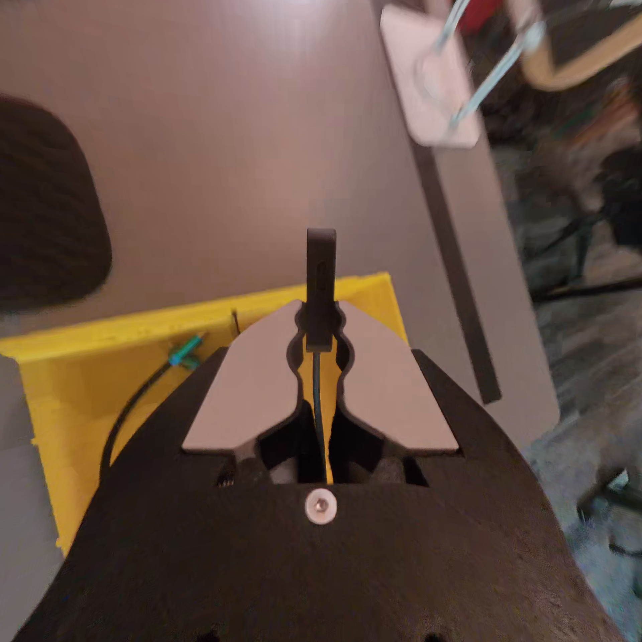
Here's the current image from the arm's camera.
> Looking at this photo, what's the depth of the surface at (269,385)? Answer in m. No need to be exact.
0.08 m
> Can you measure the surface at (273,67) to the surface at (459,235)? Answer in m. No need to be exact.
0.36 m
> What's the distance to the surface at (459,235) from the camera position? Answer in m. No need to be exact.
0.45 m
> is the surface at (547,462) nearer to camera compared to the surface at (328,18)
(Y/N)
N
